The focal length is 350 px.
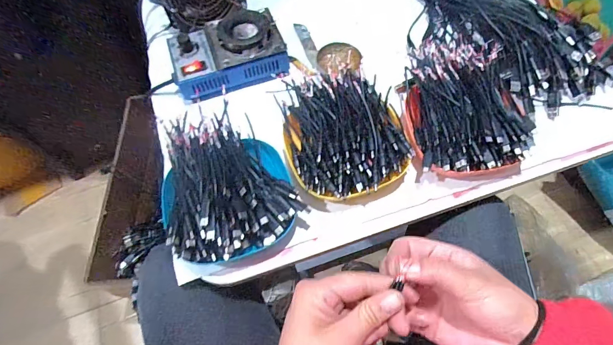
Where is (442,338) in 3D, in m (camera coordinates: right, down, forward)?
(0.111, 0.136, 0.275)

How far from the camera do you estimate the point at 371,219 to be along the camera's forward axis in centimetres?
38.9

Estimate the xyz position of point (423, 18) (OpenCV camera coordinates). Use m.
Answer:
(0.178, -0.234, 0.527)

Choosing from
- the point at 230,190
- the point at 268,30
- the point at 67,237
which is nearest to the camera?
the point at 230,190

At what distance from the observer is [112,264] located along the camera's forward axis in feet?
2.310

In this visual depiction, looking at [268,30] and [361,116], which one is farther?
[268,30]

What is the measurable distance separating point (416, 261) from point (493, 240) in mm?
208

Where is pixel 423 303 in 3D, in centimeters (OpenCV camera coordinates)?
(10.1, 11.2, 29.0)

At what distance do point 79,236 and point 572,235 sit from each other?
4.397ft

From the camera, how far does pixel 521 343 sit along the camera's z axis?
240 mm

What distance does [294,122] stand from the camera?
0.419 m

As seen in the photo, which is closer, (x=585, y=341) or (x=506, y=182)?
(x=585, y=341)

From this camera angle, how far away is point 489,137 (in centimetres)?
35.0

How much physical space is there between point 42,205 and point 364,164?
1.025m

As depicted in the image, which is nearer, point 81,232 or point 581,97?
point 581,97

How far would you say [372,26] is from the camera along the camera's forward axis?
0.541 meters

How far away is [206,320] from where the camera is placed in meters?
0.399

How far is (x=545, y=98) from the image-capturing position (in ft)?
1.437

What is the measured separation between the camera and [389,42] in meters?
0.514

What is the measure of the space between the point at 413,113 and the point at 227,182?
0.759 ft

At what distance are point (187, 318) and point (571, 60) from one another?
0.557 metres

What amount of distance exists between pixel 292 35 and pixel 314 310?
42.3 centimetres

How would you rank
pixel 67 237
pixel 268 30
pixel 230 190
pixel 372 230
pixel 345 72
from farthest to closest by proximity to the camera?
pixel 67 237, pixel 268 30, pixel 345 72, pixel 372 230, pixel 230 190
